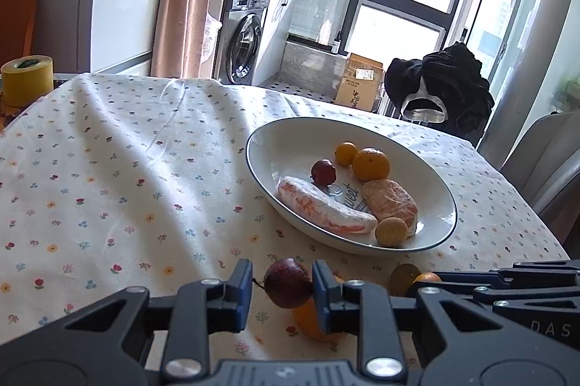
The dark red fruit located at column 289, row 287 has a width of 0.018 m.
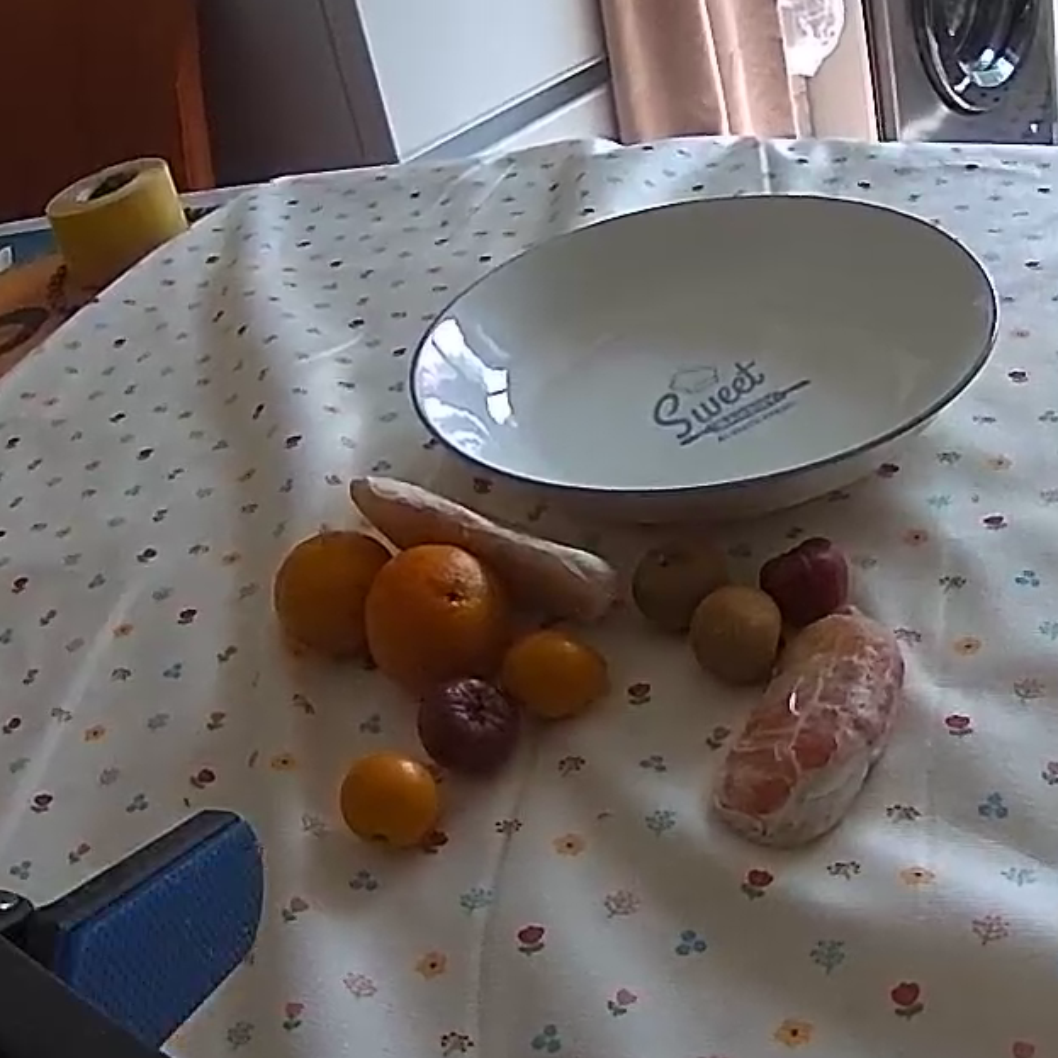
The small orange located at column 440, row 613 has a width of 0.041 m.
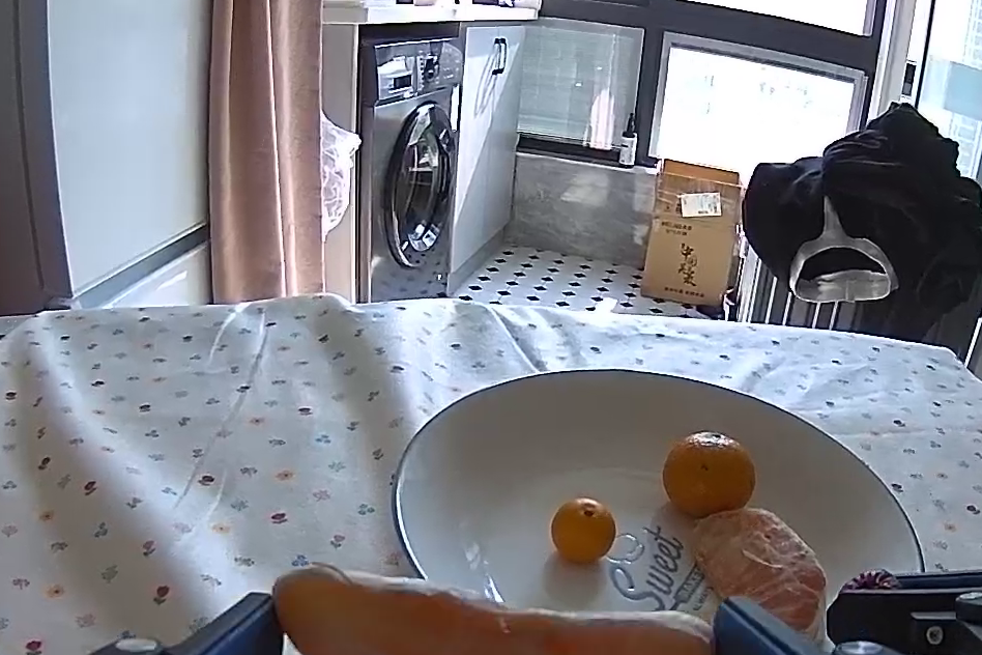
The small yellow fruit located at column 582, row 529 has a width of 0.026 m.
